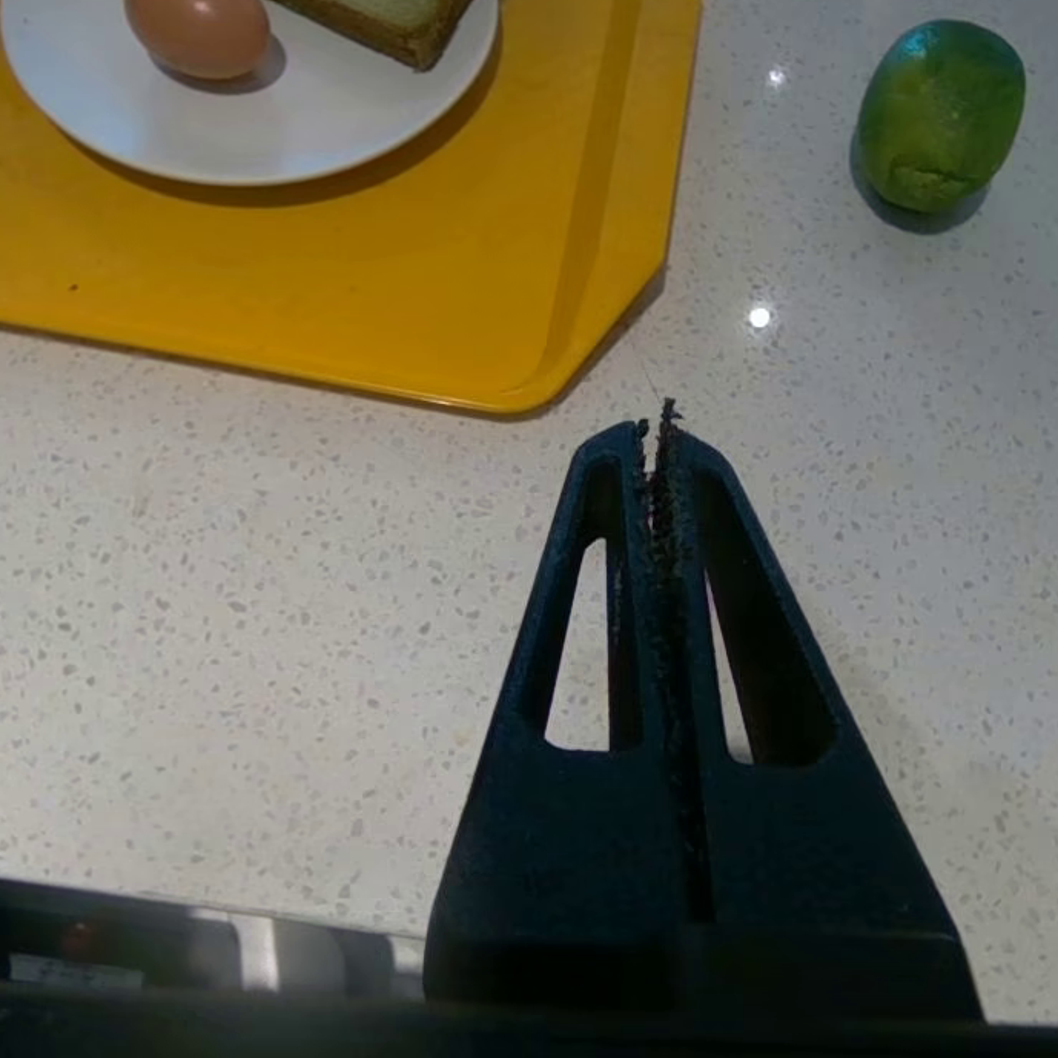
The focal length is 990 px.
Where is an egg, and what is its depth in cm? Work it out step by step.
Pixel: (195, 11)
Endpoints: (126, 18), (267, 18)
Apparent size = 267 − 126 = 141 px
Physical size ≈ 5.0 cm
Depth = focal length × physical size ÷ apparent size = 990 × 5.0 ÷ 141 = 35.1 cm
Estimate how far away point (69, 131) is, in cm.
35.2
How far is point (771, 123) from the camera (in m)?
0.371
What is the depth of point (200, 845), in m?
0.275
